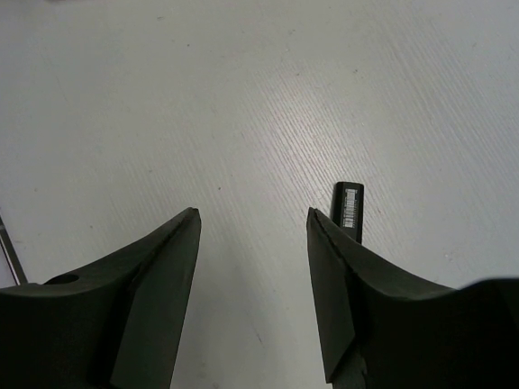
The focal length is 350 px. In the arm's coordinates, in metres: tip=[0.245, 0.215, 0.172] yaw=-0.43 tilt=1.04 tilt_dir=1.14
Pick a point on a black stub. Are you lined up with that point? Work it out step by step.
Black stub: at (349, 204)
Spot straight below the gripper: (257, 225)
Gap right in the picture ~ 0.078 m
Gap up in the picture ~ 0.018 m
Picture right, in the arm's axes = (cos(yaw), sin(yaw)) = (cos(-0.43), sin(-0.43)) = (0.909, -0.417)
Picture up, in the arm's axes = (-sin(yaw), cos(yaw)) = (0.417, 0.909)
Move = gap right * picture right + gap up * picture up = 0.078 * (0.909, -0.417) + 0.018 * (0.417, 0.909) = (0.078, -0.016) m
New position = tip + move = (0.245, 0.215) + (0.078, -0.016) = (0.323, 0.199) m
Distance to move = sqrt(0.078**2 + (-0.016)**2) = 0.080 m
Lined up (within 0.02 m)? 0.080 >= 0.02, so no
